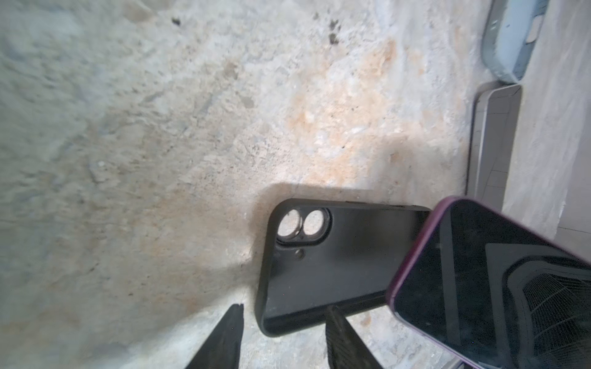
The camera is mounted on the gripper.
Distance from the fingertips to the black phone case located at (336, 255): five centimetres.
